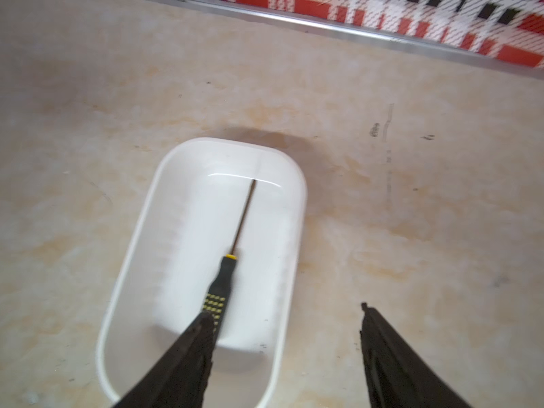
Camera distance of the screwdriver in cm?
approximately 26.0 centimetres
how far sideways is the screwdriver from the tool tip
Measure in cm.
7.6 centimetres to the left
